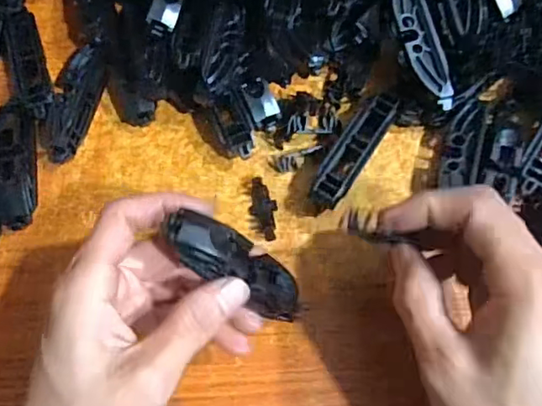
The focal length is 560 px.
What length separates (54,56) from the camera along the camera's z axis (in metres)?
0.337

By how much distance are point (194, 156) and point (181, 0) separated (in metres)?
0.088

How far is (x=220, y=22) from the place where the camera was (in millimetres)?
304

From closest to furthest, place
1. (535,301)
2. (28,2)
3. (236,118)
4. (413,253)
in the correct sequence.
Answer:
(535,301) → (413,253) → (236,118) → (28,2)

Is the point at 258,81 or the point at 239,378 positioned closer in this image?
the point at 239,378

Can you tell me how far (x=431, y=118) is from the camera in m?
0.313

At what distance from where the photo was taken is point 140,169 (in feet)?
1.023

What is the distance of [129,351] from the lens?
211 millimetres

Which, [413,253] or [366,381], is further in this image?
[366,381]

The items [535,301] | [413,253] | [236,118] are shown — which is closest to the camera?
[535,301]

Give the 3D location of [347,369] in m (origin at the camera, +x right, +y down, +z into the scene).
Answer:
(0.035, 0.078, 0.272)

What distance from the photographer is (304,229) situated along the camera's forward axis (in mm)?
300

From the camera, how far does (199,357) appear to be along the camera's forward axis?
0.897 ft

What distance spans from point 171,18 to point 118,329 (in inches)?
6.83

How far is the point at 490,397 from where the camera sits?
200 mm

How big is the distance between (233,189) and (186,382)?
0.335 ft

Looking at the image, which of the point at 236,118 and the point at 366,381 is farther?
the point at 236,118

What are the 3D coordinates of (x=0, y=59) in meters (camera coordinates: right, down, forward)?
(-0.169, -0.089, 0.332)

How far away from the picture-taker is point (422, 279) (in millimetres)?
228

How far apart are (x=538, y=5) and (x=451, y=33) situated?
58 millimetres

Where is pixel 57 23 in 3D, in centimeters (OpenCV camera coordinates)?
(-14.0, -11.8, 34.9)

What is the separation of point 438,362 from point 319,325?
80mm

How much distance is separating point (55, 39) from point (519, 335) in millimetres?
305
